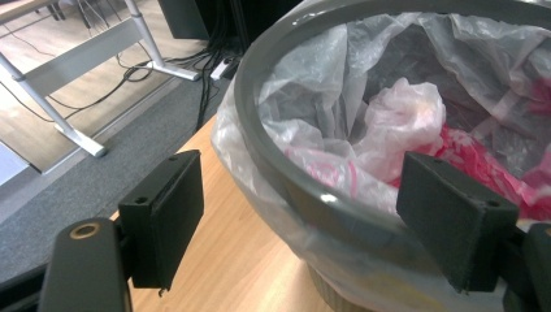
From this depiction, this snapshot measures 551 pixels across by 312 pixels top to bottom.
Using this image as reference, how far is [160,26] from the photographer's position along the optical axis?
2.588 m

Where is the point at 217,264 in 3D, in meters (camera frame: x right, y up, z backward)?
(-0.082, -0.158, -0.407)

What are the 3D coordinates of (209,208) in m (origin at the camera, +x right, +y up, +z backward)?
(-0.108, -0.090, -0.474)

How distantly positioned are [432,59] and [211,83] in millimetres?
1698

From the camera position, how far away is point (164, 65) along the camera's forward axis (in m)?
2.010

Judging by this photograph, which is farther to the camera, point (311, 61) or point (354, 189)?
point (311, 61)

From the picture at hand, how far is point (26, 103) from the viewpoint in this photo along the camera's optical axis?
5.914ft

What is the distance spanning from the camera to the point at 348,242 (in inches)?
4.89

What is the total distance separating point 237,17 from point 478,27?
1.638 meters

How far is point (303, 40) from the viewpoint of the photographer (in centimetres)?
24.3

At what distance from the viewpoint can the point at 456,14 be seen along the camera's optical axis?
24.3cm

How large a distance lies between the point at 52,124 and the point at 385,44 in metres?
2.138

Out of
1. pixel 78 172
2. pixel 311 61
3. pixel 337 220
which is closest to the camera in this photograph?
pixel 337 220

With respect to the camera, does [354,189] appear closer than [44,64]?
Yes

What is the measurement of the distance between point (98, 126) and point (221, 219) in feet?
5.285

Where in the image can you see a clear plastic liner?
[325, 98]

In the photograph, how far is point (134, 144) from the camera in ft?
5.066

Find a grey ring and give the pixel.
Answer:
[286,189]

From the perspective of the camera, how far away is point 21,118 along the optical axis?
1.867 m
